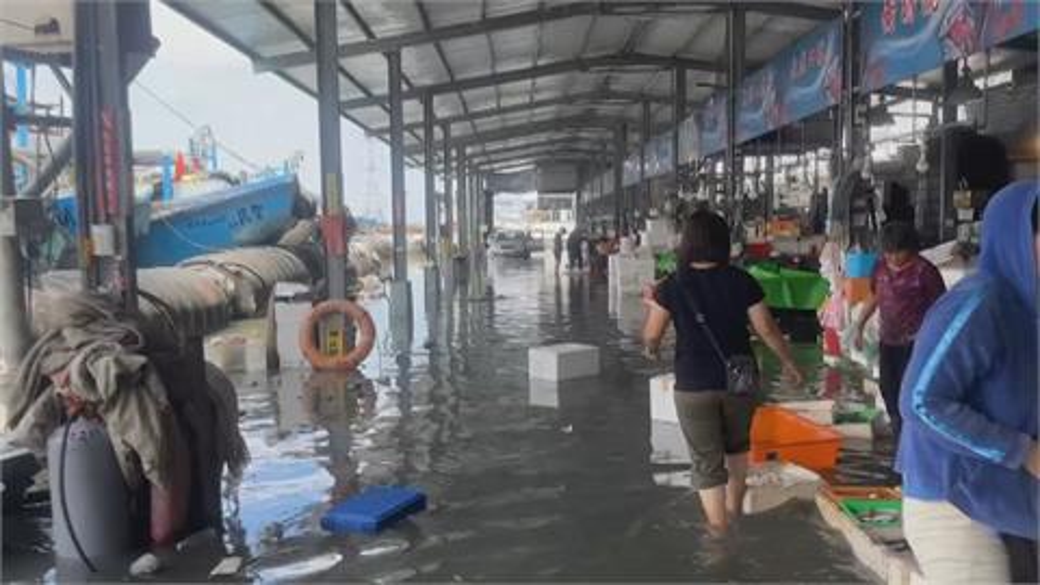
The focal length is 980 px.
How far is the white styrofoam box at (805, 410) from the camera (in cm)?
711.3
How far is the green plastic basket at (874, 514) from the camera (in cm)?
496.5
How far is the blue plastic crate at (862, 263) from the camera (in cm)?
945.3
